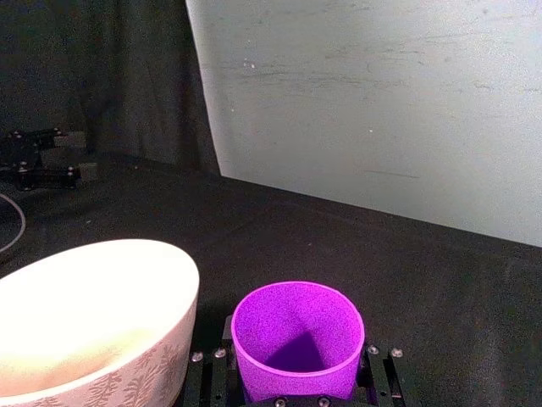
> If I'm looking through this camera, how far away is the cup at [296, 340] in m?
Relative to the camera, the cup at [296, 340] sits at a depth of 0.161 m.
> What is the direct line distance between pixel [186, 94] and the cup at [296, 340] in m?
The actual distance between pixel [186, 94] and the cup at [296, 340] is close to 0.826 m.
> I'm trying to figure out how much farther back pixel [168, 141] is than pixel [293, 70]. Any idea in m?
Pixel [168, 141] is more remote from the camera than pixel [293, 70] by 0.155 m.
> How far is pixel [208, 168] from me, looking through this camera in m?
The depth of pixel [208, 168] is 0.908 m.
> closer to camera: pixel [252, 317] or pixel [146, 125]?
In this photo, of pixel [252, 317] and pixel [146, 125], the one closer to the camera is pixel [252, 317].
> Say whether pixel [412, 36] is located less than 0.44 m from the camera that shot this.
nope
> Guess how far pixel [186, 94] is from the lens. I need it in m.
Pixel [186, 94] sits 0.871 m from the camera.
